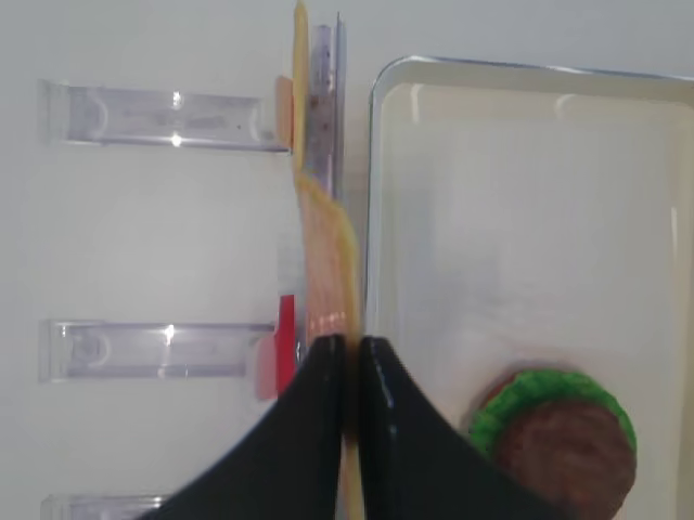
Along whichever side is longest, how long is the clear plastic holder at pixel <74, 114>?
5.7 in
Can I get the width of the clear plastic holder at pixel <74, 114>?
1.4 in
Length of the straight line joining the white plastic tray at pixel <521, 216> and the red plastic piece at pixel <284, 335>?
7.5 in
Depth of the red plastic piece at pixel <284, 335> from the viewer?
11.1 in
